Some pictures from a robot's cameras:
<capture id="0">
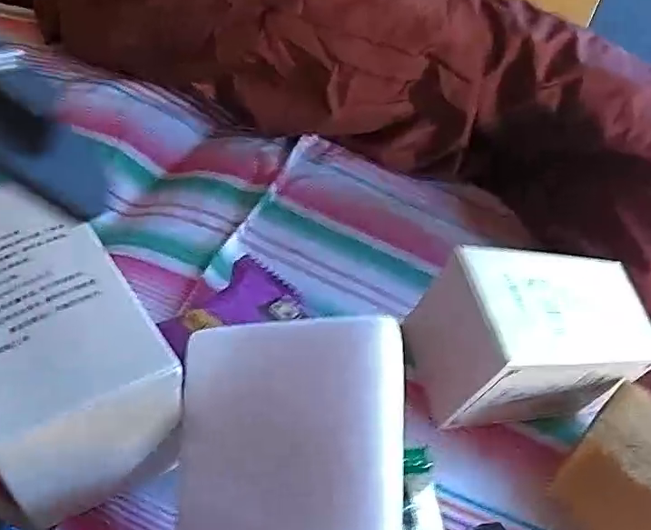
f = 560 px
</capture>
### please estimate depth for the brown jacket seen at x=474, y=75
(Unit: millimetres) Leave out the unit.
269

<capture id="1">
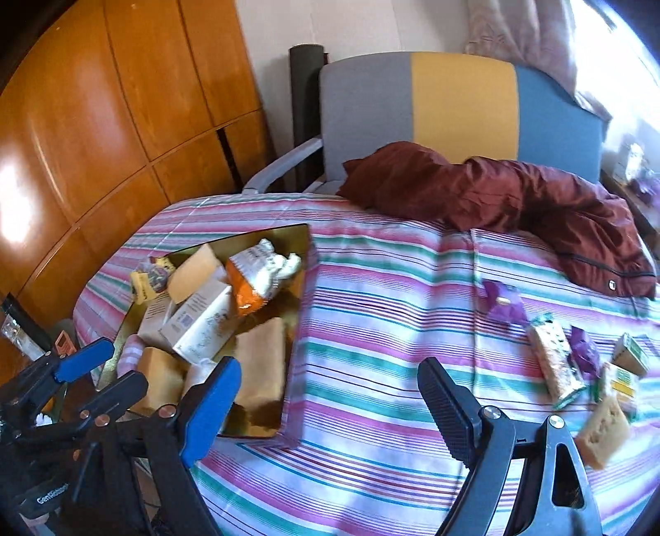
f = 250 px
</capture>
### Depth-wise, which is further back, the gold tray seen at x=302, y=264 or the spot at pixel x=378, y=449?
gold tray seen at x=302, y=264

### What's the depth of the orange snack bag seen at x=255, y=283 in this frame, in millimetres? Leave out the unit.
264

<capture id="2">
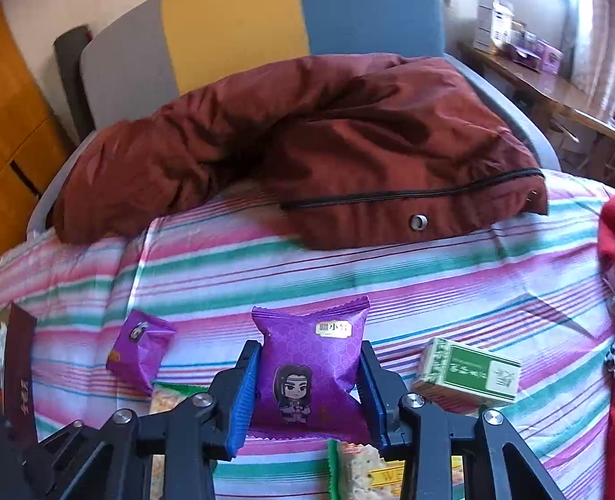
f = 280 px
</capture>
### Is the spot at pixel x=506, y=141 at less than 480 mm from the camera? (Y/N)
Y

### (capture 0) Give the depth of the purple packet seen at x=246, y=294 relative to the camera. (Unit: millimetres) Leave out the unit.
187

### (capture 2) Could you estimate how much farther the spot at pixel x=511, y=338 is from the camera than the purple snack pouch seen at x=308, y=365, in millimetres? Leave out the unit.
70

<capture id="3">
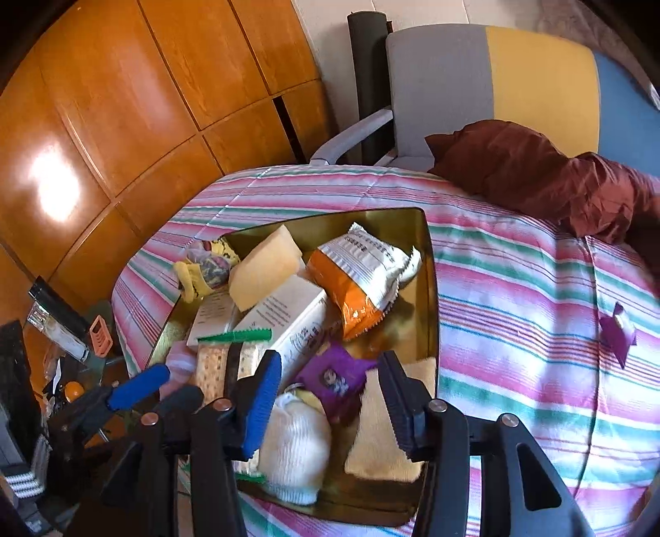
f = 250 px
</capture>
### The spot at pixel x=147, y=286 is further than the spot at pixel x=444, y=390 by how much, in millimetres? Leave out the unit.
255

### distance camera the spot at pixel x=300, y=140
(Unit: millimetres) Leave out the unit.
1062

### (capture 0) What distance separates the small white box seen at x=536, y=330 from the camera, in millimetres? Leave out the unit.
188

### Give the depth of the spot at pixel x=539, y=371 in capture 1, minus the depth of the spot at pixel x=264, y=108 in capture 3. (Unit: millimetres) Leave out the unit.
-676

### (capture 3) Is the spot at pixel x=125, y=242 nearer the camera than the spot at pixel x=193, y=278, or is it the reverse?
spot at pixel x=193, y=278

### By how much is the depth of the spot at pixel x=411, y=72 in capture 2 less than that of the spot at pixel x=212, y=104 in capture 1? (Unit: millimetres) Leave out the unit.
666

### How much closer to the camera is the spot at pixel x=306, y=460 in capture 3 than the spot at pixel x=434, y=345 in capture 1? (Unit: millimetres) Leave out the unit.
108

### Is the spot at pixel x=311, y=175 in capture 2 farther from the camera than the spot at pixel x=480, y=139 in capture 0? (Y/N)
N

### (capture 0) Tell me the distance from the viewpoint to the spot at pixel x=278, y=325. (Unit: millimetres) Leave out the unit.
145

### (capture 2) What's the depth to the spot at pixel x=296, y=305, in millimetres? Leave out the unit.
209

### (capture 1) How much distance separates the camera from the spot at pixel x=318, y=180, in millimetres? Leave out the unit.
1068

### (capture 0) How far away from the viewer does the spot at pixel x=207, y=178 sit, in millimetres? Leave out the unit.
265

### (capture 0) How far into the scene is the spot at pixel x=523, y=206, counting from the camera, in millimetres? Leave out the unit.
323

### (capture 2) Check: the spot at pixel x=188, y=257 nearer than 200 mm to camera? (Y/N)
N

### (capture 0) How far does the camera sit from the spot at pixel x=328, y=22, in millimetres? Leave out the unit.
244

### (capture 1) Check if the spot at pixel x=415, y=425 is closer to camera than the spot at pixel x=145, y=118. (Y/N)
Y

